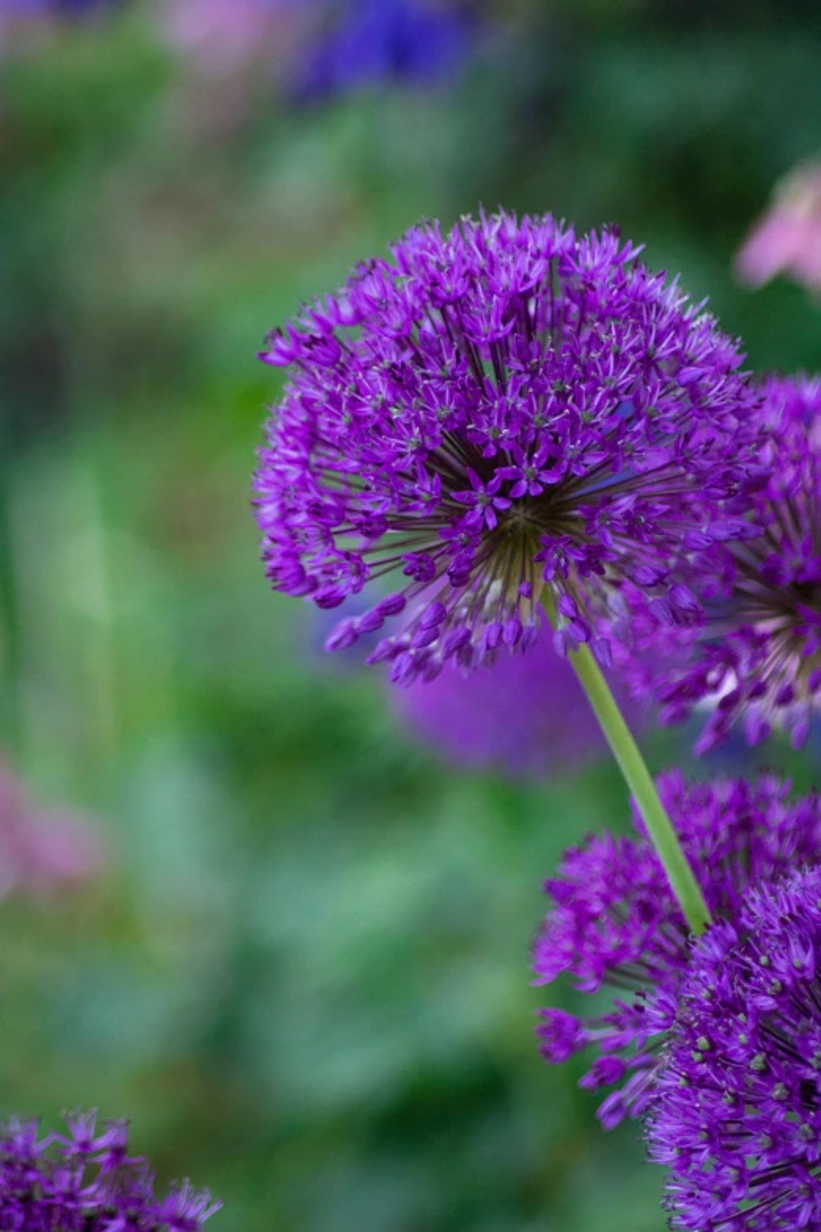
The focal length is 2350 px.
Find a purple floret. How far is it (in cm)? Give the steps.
Position in the image: (500, 444)
Edges: (260, 505), (746, 383)
Size in pixels = sqrt((746 - 260)^2 + (505 - 383)^2) = 501 px
Physical size ≈ 9.2 cm
Depth = focal length * physical size / size in pixels = 2350 * 9.2 / 501 = 43.2 cm
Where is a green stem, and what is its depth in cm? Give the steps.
Position in the image: (637, 782)
Edges: (546, 590), (703, 930)
Size in pixels = sqrt((703 - 546)^2 + (930 - 590)^2) = 374 px
Physical size ≈ 6.8 cm
Depth = focal length * physical size / size in pixels = 2350 * 6.8 / 374 = 42.7 cm
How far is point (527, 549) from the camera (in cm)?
43.9
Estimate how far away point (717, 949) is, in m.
0.41
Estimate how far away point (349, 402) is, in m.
0.43
